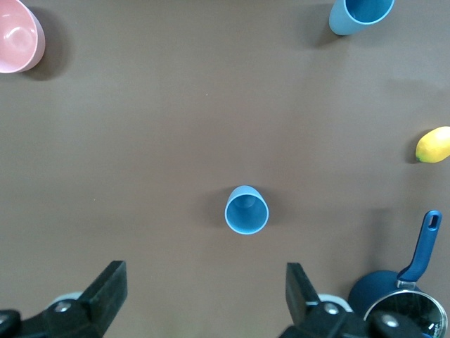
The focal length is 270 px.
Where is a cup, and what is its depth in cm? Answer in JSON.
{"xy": [346, 15], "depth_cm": 45.3}
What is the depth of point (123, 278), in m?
0.147
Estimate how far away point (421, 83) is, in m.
0.535
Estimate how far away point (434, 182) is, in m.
0.573
